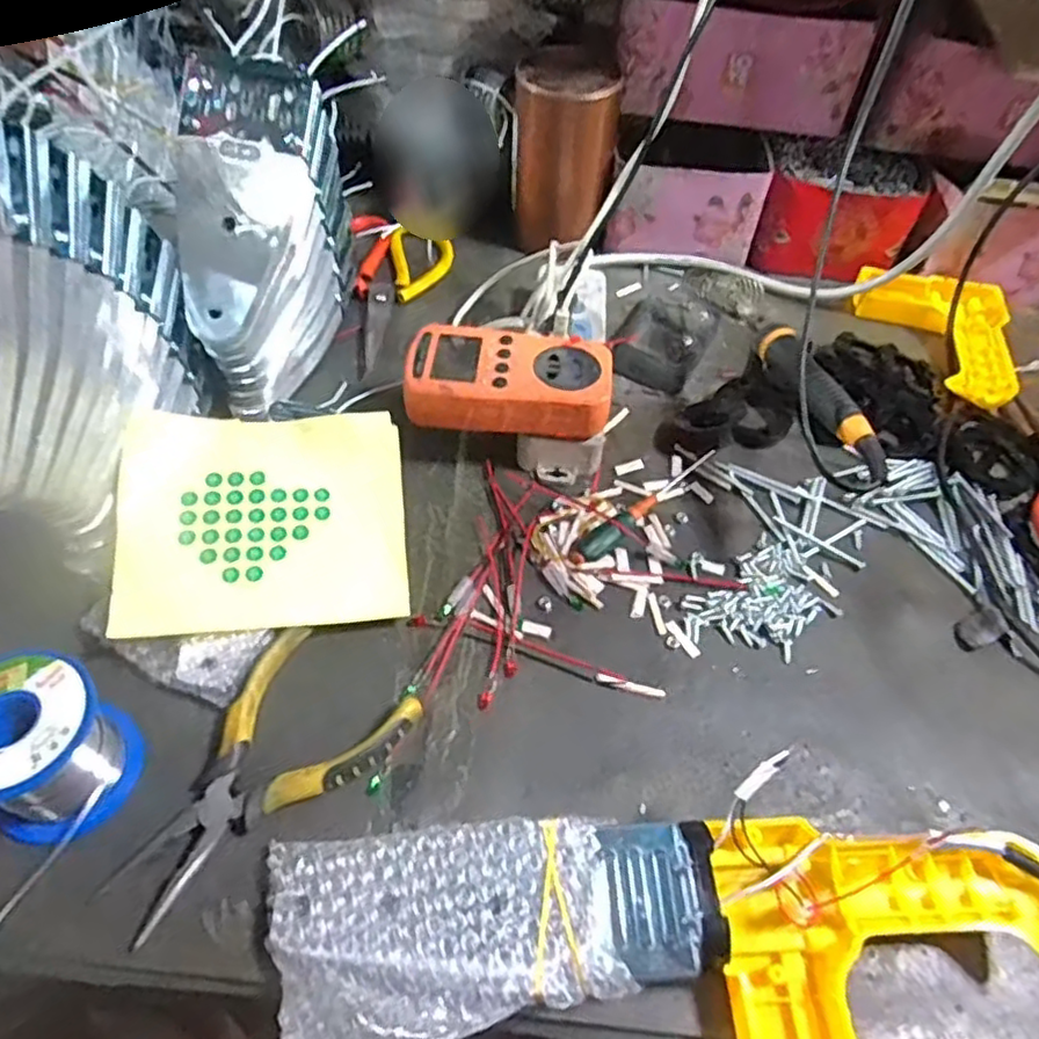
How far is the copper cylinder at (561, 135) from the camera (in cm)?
60.3
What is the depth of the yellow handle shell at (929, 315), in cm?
59.1
